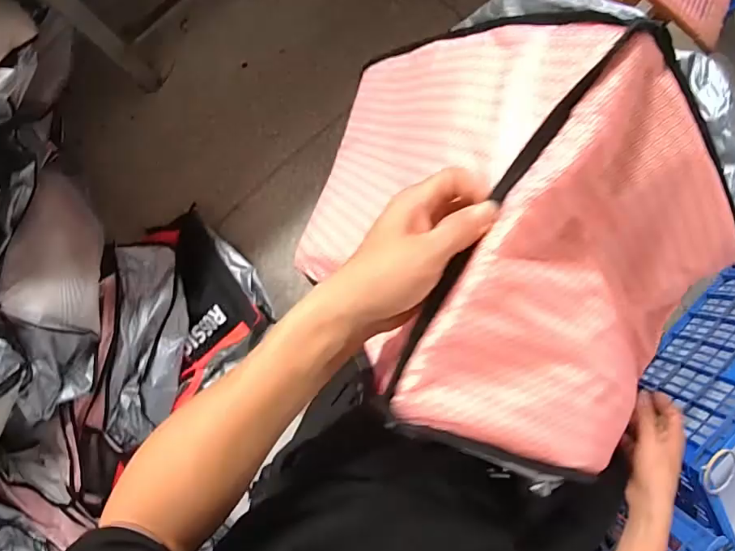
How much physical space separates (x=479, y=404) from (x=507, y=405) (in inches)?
0.89

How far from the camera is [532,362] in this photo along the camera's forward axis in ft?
1.137

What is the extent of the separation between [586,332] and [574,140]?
0.488ft

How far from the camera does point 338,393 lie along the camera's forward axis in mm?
487

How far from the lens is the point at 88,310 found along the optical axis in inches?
32.79

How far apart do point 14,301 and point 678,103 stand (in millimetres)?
953

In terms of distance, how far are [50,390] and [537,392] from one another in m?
0.852

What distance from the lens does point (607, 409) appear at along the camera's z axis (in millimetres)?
384

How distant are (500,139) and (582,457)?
0.892 ft

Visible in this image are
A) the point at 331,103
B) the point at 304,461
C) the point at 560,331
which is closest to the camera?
the point at 560,331

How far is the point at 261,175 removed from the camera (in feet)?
3.613

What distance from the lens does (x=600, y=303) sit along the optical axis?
37.4 cm

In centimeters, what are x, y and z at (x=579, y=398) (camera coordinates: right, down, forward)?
(16.9, 9.3, 35.9)

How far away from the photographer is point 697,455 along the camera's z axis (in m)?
0.715

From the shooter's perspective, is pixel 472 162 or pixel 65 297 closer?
pixel 472 162

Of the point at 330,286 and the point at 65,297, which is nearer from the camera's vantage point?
the point at 330,286

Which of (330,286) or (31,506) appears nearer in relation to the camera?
(330,286)

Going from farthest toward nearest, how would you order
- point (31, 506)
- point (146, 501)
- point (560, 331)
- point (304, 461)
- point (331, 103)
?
point (331, 103) > point (31, 506) > point (304, 461) > point (560, 331) > point (146, 501)

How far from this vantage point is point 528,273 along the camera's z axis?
333 mm

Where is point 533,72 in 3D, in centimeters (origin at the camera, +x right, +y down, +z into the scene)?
(13.8, -17.3, 37.5)

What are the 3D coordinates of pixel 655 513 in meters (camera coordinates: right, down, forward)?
(0.304, 0.233, 0.406)

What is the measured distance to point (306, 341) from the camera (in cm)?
32.9

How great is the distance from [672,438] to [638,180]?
0.982 ft
